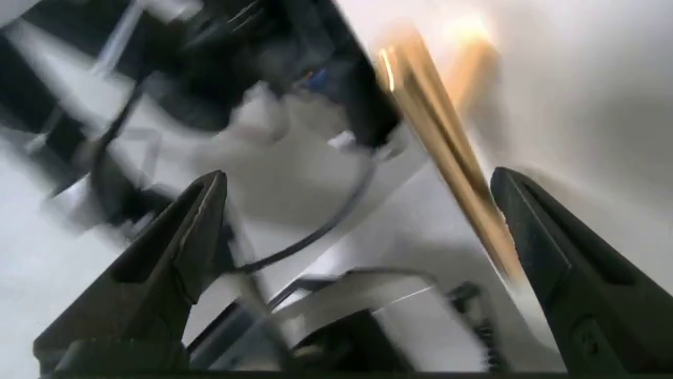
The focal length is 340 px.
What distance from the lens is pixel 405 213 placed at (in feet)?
2.976

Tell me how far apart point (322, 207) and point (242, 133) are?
0.974ft

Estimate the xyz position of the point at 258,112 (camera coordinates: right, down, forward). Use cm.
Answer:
(-14.6, -14.8, 65.8)

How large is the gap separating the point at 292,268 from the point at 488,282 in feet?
1.693

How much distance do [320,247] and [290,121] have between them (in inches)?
16.39

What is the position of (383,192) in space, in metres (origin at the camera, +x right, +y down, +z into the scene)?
(0.126, 0.005, 0.920)

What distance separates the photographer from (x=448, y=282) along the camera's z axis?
0.753m

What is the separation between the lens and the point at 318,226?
926mm

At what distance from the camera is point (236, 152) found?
0.687m

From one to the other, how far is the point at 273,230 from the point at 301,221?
2.80 inches

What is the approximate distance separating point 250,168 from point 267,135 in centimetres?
8.5

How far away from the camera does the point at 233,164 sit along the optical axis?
0.705m

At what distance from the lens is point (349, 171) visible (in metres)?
0.830

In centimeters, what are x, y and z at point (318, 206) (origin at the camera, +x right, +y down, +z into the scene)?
(-4.3, 4.1, 86.7)

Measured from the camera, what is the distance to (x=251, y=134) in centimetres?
67.7

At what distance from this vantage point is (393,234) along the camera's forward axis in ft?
2.941

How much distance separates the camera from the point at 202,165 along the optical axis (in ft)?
2.276

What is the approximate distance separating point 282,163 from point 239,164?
0.090 m
